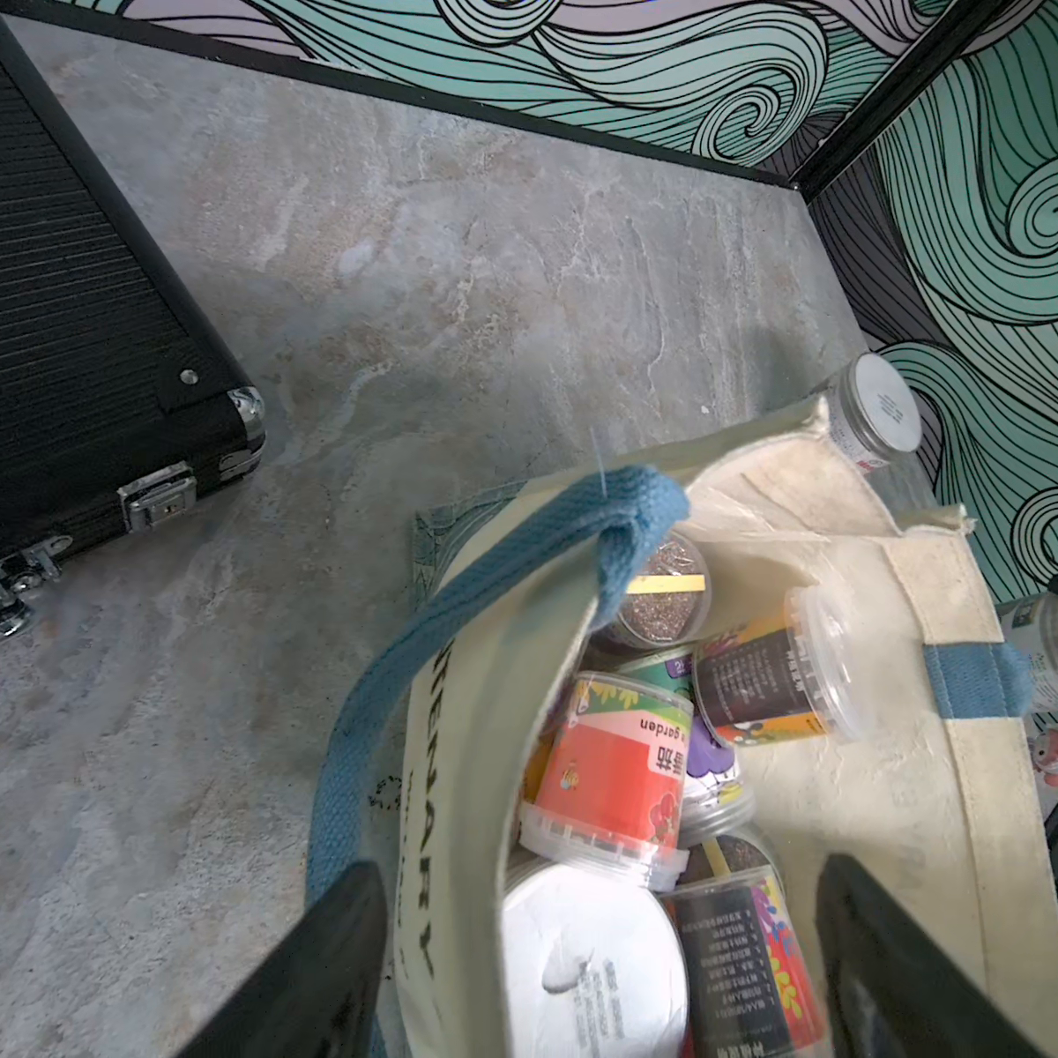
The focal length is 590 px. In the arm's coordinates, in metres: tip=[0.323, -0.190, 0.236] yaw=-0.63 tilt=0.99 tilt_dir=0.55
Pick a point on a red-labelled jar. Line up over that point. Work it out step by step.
Red-labelled jar: at (613, 770)
Going straight down, the gripper lands at: (352, 838)
Gap right in the image ≈ 0.074 m
Gap up in the image ≈ 0.024 m
Image right, in the arm's axes = (cos(yaw), sin(yaw)) = (cos(-0.63), sin(-0.63)) = (0.808, -0.589)
Image up, in the arm's axes = (-sin(yaw), cos(yaw)) = (0.589, 0.808)
Move = gap right × image right + gap up × image up = 0.074 × (0.808, -0.589) + 0.024 × (0.589, 0.808) = (0.074, -0.024) m
Target = tip + move = (0.323, -0.190) + (0.074, -0.024) = (0.397, -0.214) m
Length of the move = √(0.074² + (-0.024)²) = 0.078 m
Already lined up (within 0.02 m)? 0.078 ≥ 0.02, so no
